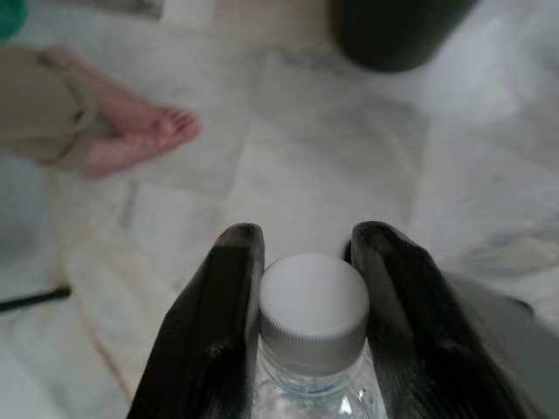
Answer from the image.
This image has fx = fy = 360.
Does this frame include the white ribbed screw cap?
Yes
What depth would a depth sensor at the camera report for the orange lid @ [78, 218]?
I don't see the orange lid anywhere in the frame.
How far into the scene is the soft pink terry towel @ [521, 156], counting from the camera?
I don't see any soft pink terry towel in this image.
camera to the point at [314, 371] distance pls
About 79 millimetres
